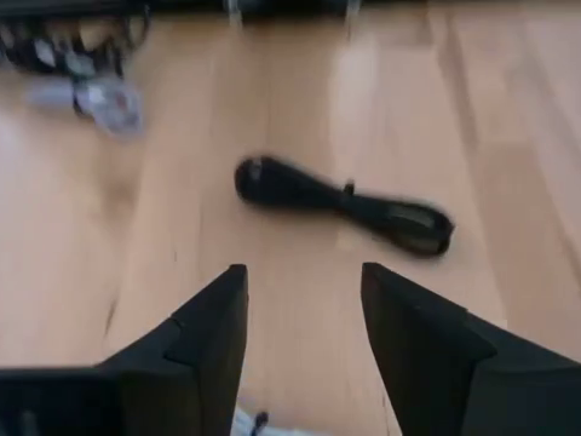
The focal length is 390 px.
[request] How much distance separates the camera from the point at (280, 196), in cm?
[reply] 25.9 centimeters.
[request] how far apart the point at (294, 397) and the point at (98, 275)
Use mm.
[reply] 148 millimeters.
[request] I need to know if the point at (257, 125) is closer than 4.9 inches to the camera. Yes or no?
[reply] No.
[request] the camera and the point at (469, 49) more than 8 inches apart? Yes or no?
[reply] Yes.
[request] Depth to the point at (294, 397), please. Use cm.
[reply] 21.5 centimeters.
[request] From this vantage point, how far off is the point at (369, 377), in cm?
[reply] 21.8 centimeters.
